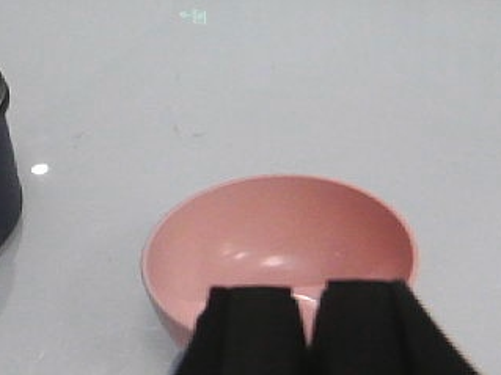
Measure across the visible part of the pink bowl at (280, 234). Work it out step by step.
True span ~ 13.6 cm
Opposite edges: (141, 265), (415, 248)
Span in pixels = sqrt((415 - 141)**2 + (265 - 248)**2) = 275 px
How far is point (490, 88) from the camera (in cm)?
66.5
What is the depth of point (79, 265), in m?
0.46
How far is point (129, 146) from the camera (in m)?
0.58
